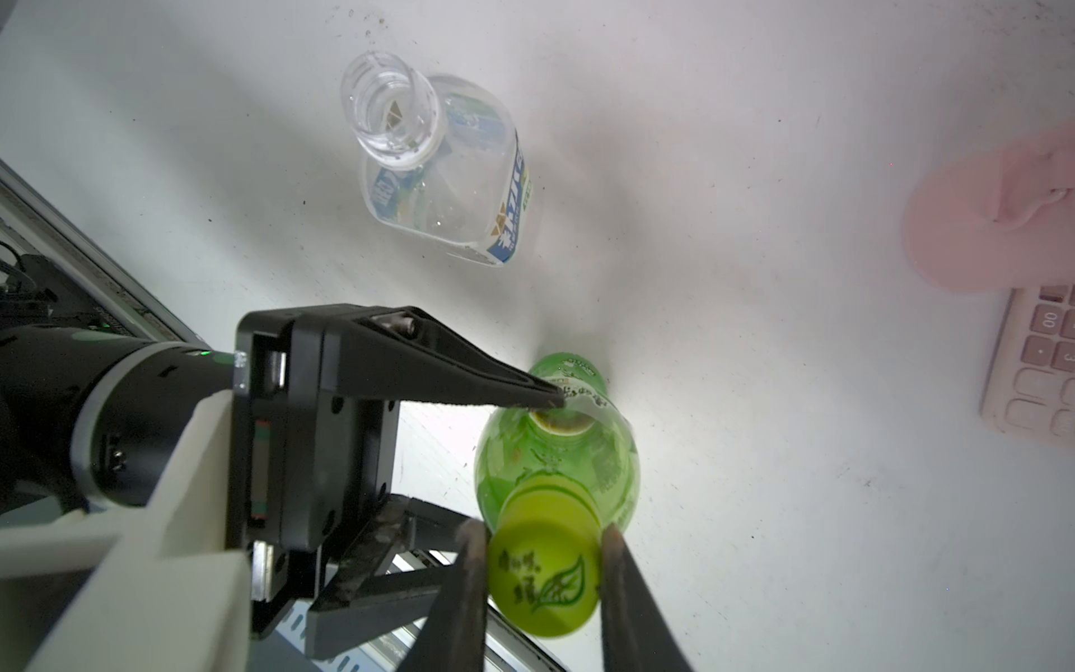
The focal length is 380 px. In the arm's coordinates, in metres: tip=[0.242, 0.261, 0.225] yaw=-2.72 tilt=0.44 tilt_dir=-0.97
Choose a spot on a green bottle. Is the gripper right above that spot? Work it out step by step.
Green bottle: at (557, 460)
Where the gripper would land: (543, 548)
Error right in the picture ≈ 0.002 m
Error up in the picture ≈ 0.009 m
Picture right, in the arm's axes = (cos(yaw), sin(yaw)) = (cos(-2.72), sin(-2.72)) = (-0.912, -0.409)
Picture up, in the arm's axes = (-sin(yaw), cos(yaw)) = (0.409, -0.912)
Move = error right × picture right + error up × picture up = 0.002 × (-0.912, -0.409) + 0.009 × (0.409, -0.912) = (0.002, -0.009) m
New position = tip + move = (0.242, 0.261) + (0.002, -0.009) = (0.244, 0.252) m
Distance to move = √(0.002² + (-0.009)²) = 0.009 m
Lined up (within 0.02 m)? 0.009 < 0.02, so yes
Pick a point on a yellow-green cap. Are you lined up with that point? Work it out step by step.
Yellow-green cap: at (546, 540)
Where the gripper would land: (543, 548)
Error right in the picture ≈ 0.002 m
Error up in the picture ≈ 0.006 m
Picture right, in the arm's axes = (cos(yaw), sin(yaw)) = (cos(-2.72), sin(-2.72)) = (-0.912, -0.409)
Picture up, in the arm's axes = (-sin(yaw), cos(yaw)) = (0.409, -0.912)
Move = error right × picture right + error up × picture up = 0.002 × (-0.912, -0.409) + 0.006 × (0.409, -0.912) = (0.001, -0.006) m
New position = tip + move = (0.242, 0.261) + (0.001, -0.006) = (0.243, 0.255) m
Distance to move = √(0.001² + (-0.006)²) = 0.006 m
Lined up (within 0.02 m)? 0.006 < 0.02, so yes
